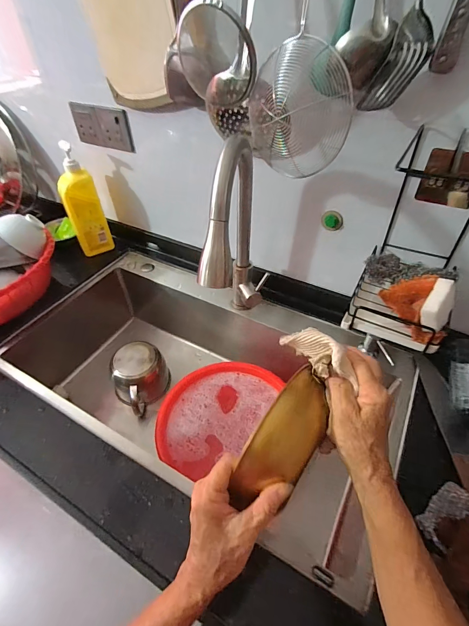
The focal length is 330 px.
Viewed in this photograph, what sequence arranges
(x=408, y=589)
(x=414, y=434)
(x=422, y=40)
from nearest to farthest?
(x=408, y=589) → (x=422, y=40) → (x=414, y=434)

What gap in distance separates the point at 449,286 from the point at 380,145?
247 millimetres

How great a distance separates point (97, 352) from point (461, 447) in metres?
0.855

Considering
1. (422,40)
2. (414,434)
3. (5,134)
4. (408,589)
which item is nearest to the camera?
(408,589)

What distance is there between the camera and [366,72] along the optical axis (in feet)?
1.396

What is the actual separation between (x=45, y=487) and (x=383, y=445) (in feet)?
1.593

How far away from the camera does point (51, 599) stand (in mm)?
1450

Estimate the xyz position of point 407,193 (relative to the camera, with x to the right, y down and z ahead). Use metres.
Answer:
(0.280, -0.193, 0.529)

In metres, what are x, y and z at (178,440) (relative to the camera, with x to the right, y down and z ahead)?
(-0.115, 0.264, 0.676)

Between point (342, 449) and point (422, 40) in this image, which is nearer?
point (342, 449)

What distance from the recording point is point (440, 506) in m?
0.456

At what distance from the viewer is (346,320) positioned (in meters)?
0.509

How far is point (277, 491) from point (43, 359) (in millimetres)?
711

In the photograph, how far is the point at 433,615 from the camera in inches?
9.91

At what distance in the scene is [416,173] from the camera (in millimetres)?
504

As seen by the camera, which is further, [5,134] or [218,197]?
[5,134]

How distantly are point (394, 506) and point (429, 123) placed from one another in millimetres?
488

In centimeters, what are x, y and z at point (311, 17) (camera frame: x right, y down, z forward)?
(10.7, -40.9, 45.4)

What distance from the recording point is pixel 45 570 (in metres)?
1.455

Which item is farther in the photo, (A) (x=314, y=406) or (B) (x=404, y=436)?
(B) (x=404, y=436)

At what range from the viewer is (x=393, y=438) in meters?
0.552

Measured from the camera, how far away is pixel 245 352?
3.253 feet

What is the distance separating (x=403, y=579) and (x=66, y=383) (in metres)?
0.828
